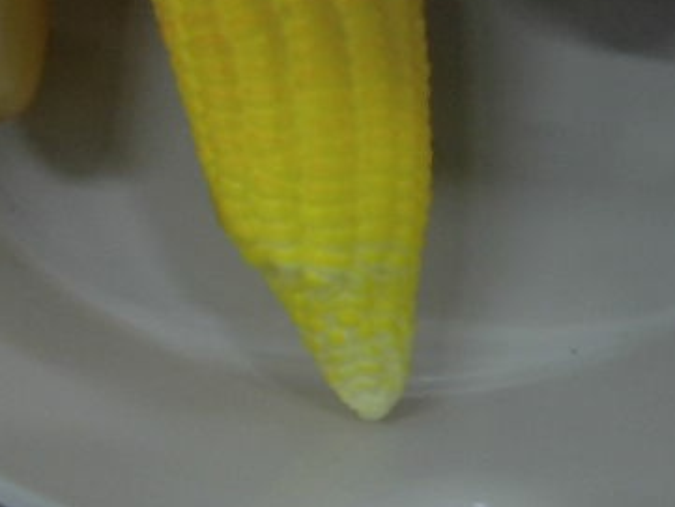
Q1. What distance separates pixel 554,88 from the camera, in centimeters? Round it. Number only.
A1. 18

Q2. Tell me if pixel 662,6 is farther away than pixel 359,27. (yes/no)
A2. Yes.

Q3. So how far away from us is pixel 120,448 in this picture, in centimeters? Round it. Number only.
A3. 15

Q4. Guess how far pixel 419,144 is from the lens. Measure in centimeters. Round it. Number only.
A4. 15

Q5. For the log: distance between pixel 419,144 and pixel 120,448, in centimeters? Round it. Number only.
A5. 7

Q6. How much distance separates the camera from pixel 178,30, in centimeters? Round it. Number only.
A6. 15

Q7. how far is pixel 178,30 from pixel 554,88 in real life
Measure in centimeters. Round it. Number only.
A7. 8

